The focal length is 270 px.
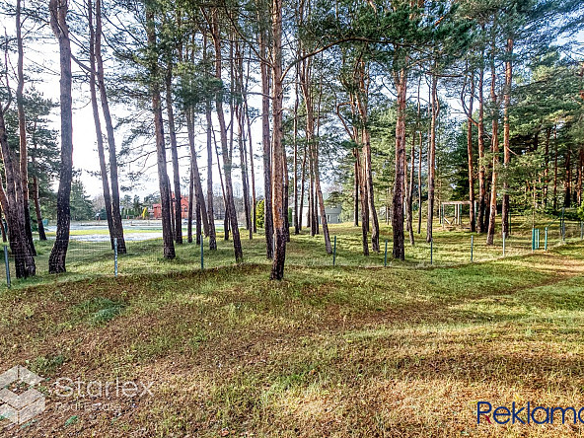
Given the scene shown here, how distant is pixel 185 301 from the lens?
230 inches

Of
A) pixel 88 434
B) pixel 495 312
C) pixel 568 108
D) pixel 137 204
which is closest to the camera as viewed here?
pixel 88 434

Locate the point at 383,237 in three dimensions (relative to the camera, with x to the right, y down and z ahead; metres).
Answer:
(6.29, 1.25, 18.29)

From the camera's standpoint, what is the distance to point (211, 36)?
878 centimetres

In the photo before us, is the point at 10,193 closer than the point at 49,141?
Yes

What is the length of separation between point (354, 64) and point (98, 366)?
10.6m

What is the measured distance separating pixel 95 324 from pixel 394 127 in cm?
1334

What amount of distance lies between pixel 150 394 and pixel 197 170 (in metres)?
8.89

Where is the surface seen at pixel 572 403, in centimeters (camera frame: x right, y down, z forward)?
(233, 153, 214)

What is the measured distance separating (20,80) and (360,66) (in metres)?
12.3

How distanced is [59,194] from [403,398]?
9030 mm

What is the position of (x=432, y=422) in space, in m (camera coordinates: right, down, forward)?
(1.15, 1.66, 2.16)

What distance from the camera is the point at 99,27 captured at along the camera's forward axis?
963 centimetres

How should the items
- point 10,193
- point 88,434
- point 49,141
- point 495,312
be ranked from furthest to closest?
point 49,141 > point 10,193 > point 495,312 > point 88,434

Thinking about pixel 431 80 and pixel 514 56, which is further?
pixel 431 80

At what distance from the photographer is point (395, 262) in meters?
9.95

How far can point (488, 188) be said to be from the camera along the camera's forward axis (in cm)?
2037

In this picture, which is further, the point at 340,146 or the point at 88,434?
the point at 340,146

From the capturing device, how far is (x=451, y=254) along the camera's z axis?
11894 mm

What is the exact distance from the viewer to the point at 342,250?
12858 millimetres

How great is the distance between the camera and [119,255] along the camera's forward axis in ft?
34.5

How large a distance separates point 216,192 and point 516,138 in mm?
49072

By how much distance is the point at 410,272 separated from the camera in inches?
339
